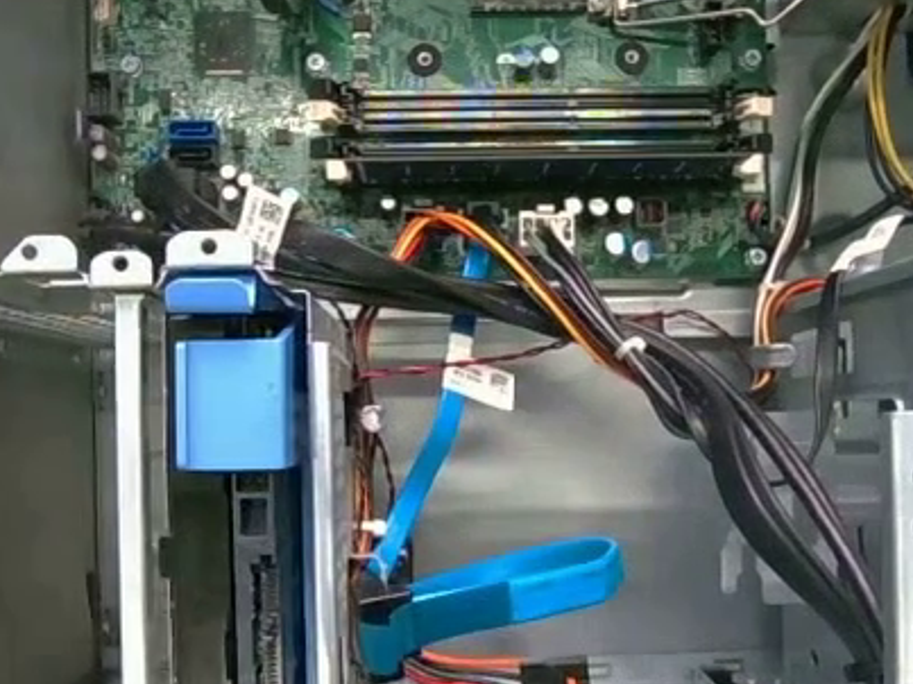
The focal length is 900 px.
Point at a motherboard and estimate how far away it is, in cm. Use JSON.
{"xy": [377, 37], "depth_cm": 32.1}
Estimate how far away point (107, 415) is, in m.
0.33
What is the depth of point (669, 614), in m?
0.34
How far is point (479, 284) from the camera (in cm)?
27.4
